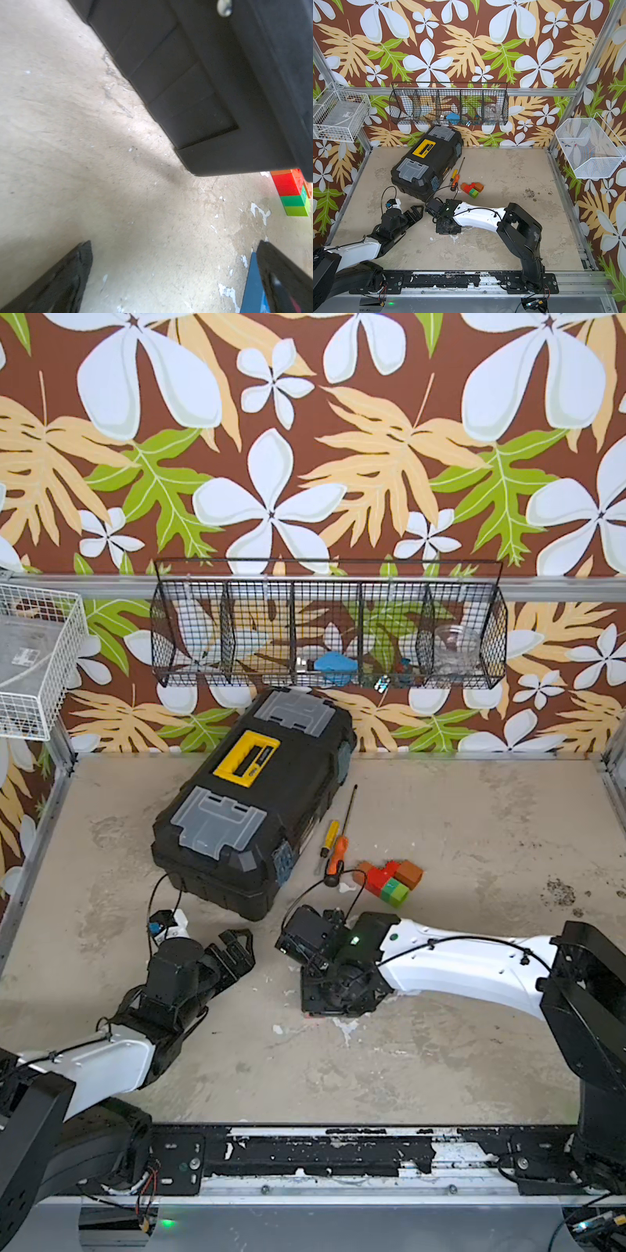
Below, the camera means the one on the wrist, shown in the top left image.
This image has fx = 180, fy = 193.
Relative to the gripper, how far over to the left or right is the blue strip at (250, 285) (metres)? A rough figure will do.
Right: 0.08 metres
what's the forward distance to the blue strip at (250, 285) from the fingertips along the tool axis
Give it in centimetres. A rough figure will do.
4 centimetres
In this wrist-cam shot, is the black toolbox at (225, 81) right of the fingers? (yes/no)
Yes
